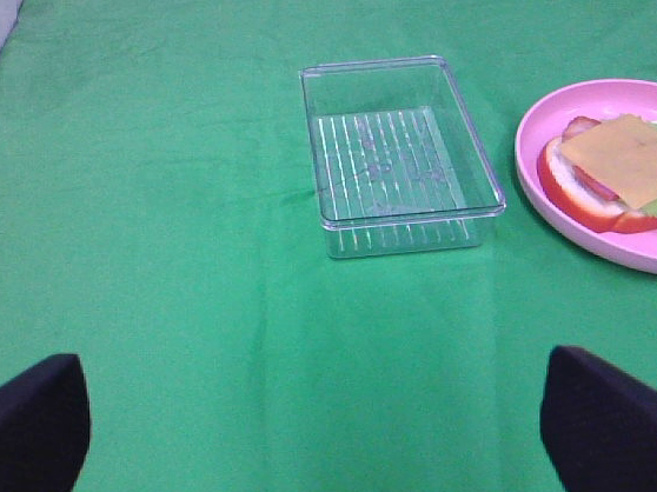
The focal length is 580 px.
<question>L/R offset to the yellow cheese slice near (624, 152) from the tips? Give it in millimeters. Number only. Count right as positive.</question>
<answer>+255</answer>
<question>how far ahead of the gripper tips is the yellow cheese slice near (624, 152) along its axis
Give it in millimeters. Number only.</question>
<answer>360</answer>
